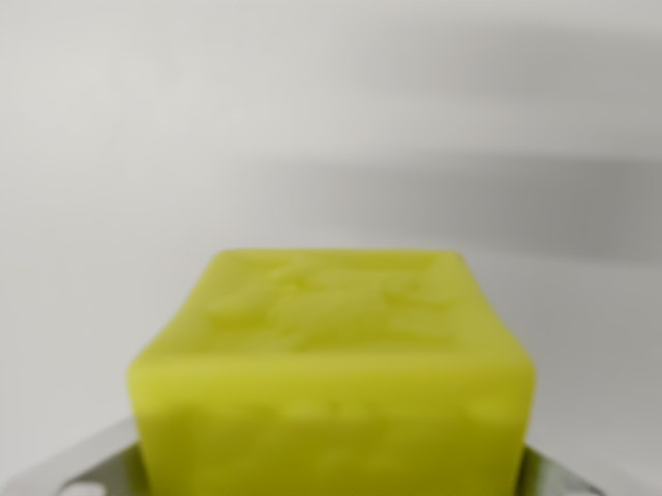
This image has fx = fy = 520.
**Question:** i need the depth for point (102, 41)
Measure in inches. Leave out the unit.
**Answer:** 11.5

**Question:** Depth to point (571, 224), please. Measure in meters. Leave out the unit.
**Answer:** 0.310

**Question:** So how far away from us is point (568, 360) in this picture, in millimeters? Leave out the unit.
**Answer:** 333

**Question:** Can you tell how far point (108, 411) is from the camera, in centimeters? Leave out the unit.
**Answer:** 35.3

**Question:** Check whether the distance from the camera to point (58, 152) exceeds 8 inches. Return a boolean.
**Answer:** true

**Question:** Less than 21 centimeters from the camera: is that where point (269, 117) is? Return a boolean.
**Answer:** false

